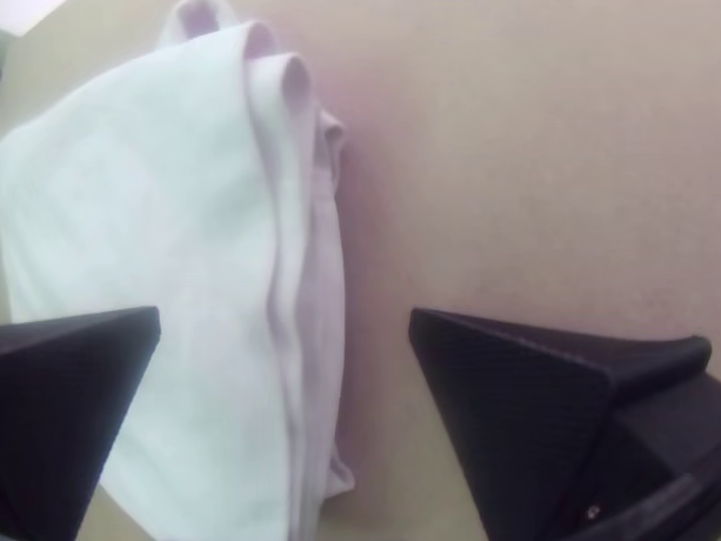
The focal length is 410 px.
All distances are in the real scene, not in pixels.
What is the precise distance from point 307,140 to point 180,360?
7.6 cm

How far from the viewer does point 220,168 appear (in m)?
0.10

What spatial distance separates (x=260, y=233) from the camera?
0.10m

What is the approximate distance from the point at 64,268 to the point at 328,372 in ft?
0.36

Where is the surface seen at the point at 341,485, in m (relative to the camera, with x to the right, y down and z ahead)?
(-0.004, 0.087, 0.147)

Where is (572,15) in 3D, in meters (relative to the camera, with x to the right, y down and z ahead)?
(0.078, -0.082, 0.105)

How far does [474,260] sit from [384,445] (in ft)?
0.25

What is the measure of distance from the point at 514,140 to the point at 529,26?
0.139ft

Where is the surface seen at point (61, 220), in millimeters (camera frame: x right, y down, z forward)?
(-116, -17, 126)

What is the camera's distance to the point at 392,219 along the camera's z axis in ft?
0.46

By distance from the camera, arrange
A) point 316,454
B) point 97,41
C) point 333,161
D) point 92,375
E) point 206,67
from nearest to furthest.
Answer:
point 92,375
point 206,67
point 316,454
point 333,161
point 97,41

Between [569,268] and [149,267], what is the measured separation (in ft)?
0.43

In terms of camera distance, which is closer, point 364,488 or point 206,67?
point 206,67

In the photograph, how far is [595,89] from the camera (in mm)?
106

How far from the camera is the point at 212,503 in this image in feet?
0.37

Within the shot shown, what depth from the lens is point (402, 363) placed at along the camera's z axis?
0.14 m

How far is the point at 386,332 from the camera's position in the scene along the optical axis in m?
0.14

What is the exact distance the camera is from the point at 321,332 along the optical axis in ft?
0.37

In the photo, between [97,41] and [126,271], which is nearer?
[126,271]

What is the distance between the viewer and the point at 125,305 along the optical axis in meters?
0.12

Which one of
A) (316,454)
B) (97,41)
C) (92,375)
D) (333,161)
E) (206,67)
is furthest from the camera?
(97,41)

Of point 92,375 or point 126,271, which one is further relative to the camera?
point 126,271

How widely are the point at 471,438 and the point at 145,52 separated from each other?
259mm
